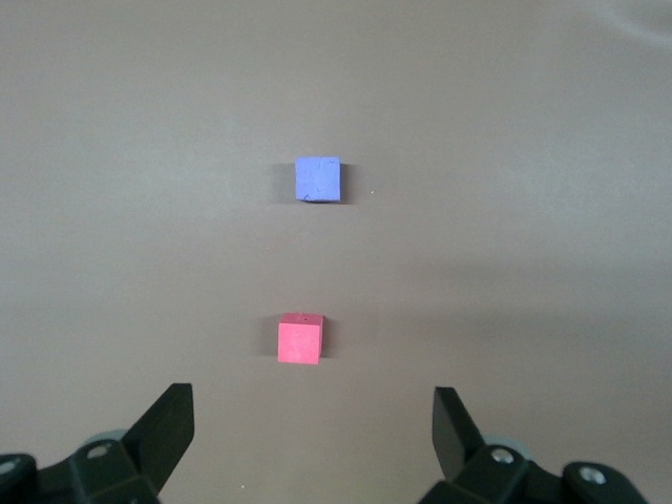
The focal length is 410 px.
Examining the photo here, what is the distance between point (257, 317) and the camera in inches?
25.52

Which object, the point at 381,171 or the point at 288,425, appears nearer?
the point at 381,171

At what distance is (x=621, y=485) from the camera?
0.303 ft

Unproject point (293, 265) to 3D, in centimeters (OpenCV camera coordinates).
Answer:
(-7.2, 1.3, 63.9)

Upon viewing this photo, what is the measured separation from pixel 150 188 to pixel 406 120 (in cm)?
40.9

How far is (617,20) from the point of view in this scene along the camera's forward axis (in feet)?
1.943

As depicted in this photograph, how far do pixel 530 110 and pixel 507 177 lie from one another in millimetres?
105

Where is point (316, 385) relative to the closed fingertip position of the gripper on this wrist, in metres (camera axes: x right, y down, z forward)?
(-0.026, 0.147, 0.492)

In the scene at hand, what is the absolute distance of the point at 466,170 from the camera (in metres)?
0.618

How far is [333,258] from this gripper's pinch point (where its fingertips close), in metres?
0.475

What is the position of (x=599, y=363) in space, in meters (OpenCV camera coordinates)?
(0.412, 0.170, 0.640)

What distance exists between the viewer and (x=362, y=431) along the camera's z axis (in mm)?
661

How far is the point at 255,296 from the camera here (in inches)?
25.39

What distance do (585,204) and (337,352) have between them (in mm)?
446

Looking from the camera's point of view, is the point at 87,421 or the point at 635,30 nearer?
the point at 635,30

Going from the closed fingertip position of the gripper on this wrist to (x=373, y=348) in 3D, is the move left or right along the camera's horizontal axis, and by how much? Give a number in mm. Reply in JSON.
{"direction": "right", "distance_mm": 64}

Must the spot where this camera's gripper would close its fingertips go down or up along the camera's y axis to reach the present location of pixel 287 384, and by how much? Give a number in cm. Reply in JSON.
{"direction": "down", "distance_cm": 14.5}

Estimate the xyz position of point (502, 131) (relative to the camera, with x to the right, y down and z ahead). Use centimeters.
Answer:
(24.6, -18.8, 61.1)

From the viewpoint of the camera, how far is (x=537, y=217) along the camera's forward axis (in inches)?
24.48

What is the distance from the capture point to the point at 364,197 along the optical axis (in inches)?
24.66

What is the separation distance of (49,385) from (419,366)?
1.997 feet

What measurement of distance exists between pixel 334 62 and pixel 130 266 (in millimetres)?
448

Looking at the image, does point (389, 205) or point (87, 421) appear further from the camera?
point (87, 421)

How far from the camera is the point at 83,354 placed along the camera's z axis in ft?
2.170

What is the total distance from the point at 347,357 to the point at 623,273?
45.0 cm
